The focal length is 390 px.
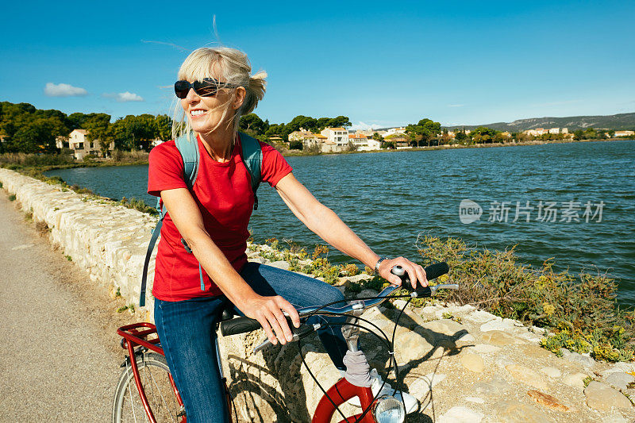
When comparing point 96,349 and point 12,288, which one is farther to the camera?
point 12,288

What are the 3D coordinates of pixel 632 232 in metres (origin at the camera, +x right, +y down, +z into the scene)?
(11.27, 0.77, 14.00)

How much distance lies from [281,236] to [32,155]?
6735 cm

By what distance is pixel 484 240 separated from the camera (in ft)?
41.8

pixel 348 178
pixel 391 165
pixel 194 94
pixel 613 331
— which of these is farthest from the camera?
pixel 391 165

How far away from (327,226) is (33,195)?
15.3m

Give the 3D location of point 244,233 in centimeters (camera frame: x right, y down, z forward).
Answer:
(-45, 14, 242)

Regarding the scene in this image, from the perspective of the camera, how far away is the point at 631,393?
275 centimetres

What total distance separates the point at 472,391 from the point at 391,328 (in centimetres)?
102

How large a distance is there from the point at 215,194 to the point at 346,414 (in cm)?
140

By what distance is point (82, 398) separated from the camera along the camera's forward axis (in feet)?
12.6

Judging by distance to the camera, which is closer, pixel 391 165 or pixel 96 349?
pixel 96 349

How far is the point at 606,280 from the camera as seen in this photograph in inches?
187

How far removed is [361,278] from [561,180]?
1261 inches

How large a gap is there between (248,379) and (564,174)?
133 feet

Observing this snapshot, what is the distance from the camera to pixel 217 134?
216 centimetres

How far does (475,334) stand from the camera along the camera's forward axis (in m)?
3.61

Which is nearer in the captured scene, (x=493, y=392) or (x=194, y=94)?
(x=194, y=94)

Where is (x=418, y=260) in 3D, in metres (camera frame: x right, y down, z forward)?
(2.26, 1.10, 8.74)

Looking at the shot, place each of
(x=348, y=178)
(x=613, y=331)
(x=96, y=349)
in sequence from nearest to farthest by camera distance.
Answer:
(x=613, y=331), (x=96, y=349), (x=348, y=178)

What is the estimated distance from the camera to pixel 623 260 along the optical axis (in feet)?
36.1

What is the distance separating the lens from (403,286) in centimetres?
179

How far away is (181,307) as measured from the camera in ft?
6.93
